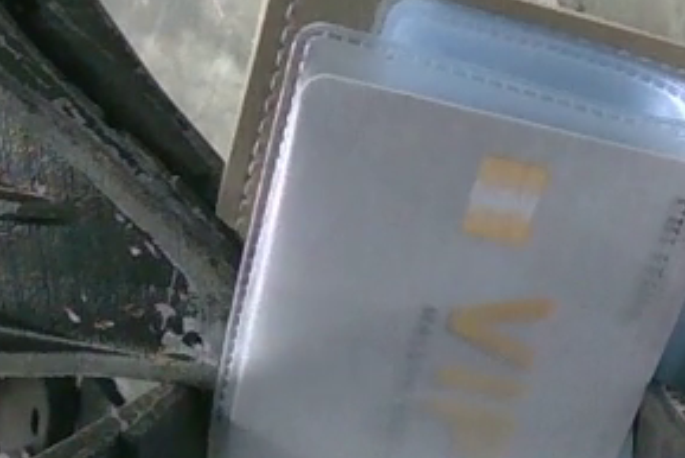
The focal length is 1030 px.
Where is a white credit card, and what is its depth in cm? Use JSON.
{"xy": [477, 243], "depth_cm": 12.3}
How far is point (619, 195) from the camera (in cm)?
12.2
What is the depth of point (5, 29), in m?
0.129
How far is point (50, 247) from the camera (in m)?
0.137
